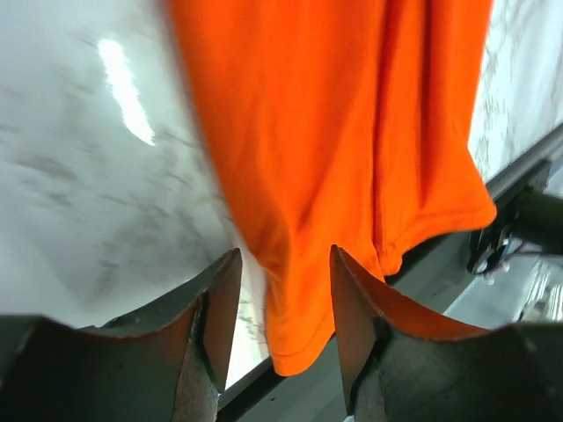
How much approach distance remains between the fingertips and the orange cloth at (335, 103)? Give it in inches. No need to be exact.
~2 inches
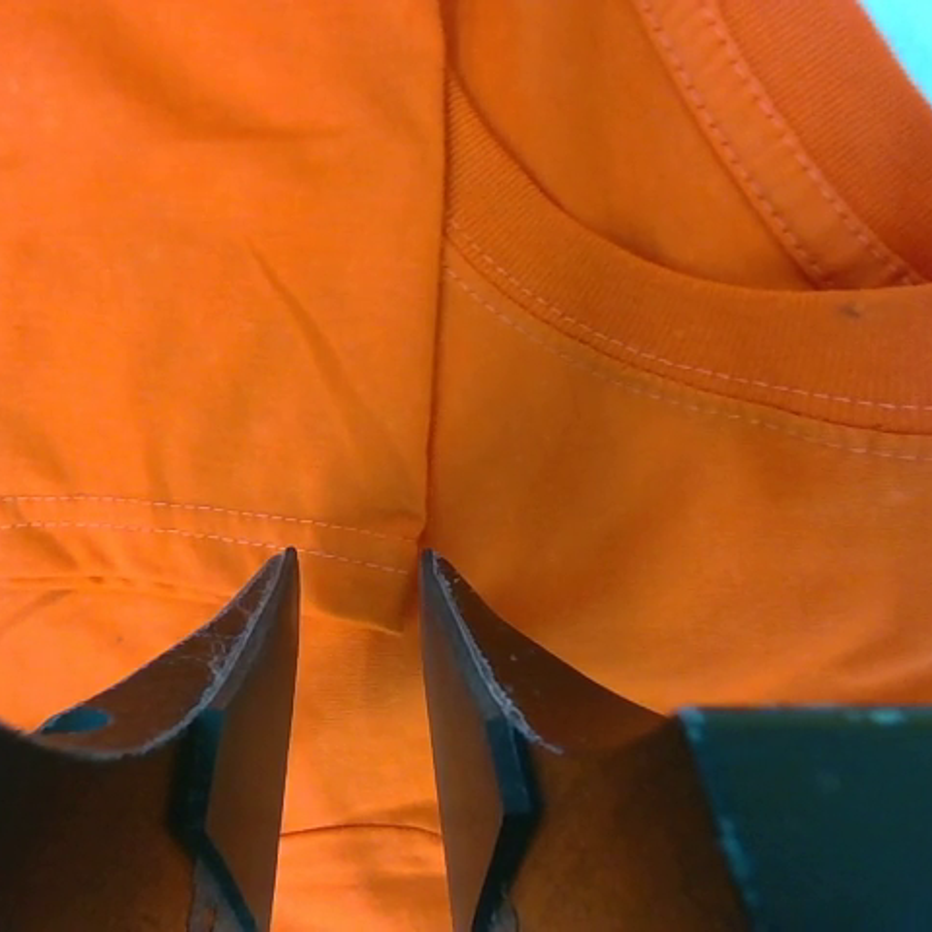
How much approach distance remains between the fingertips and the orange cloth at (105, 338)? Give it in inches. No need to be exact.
~2 inches
